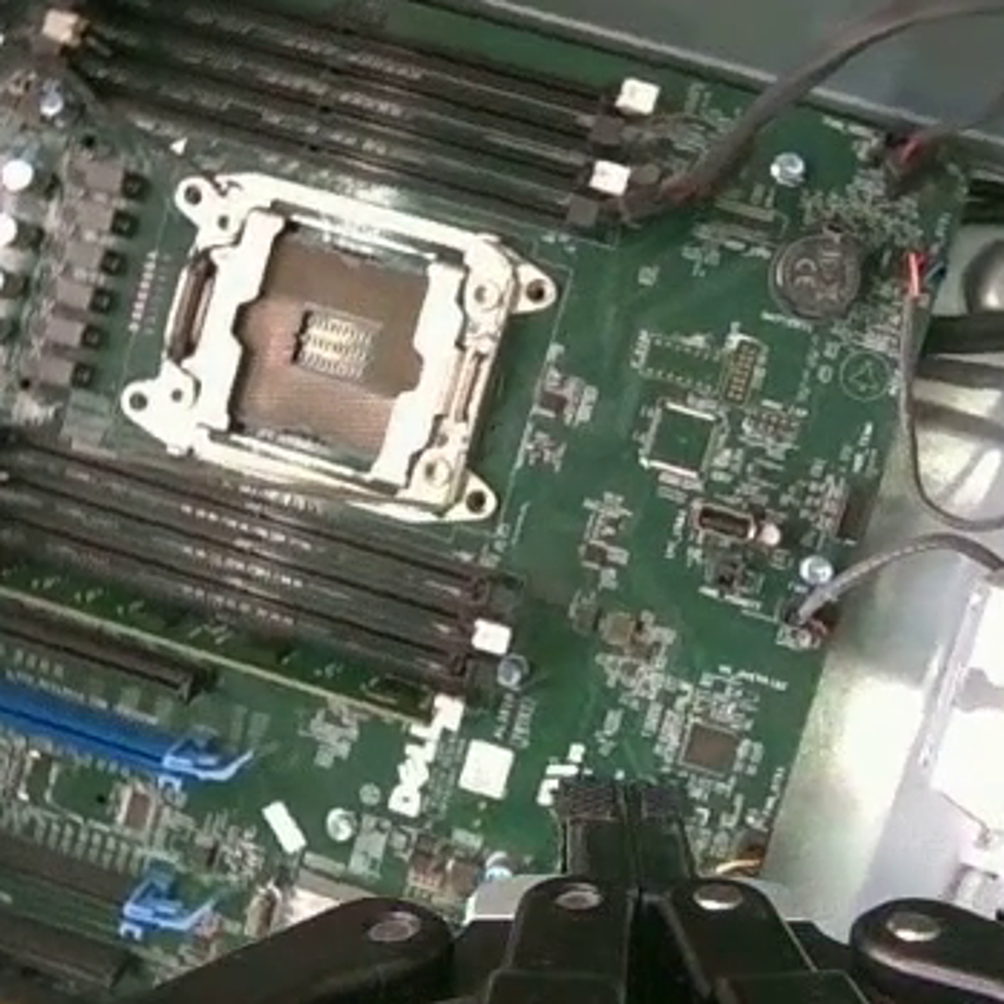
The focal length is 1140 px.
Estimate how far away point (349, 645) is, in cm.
29.8
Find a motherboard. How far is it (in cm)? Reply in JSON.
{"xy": [286, 487], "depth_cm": 29.8}
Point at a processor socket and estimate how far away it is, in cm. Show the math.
Position in the image: (335, 323)
Edges: (173, 303), (484, 388)
Span in the image = sqrt((484 - 173)**2 + (388 - 303)**2) = 322 px
True span ~ 8.5 cm
Depth = focal length * true span / span in the image = 1140 * 8.5 / 322 = 30.1 cm
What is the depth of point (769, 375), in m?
0.29
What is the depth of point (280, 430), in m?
0.30
